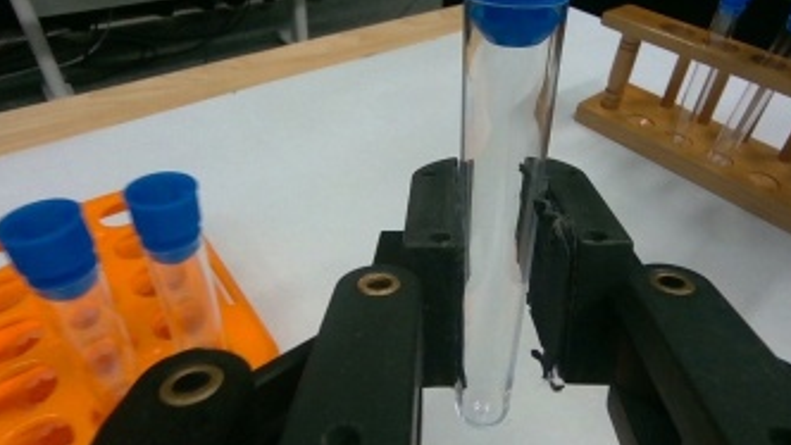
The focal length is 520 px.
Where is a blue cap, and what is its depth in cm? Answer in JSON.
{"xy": [160, 193], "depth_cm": 12.5}
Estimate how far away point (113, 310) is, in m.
0.13
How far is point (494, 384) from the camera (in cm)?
10.0
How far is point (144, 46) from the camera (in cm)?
177.9
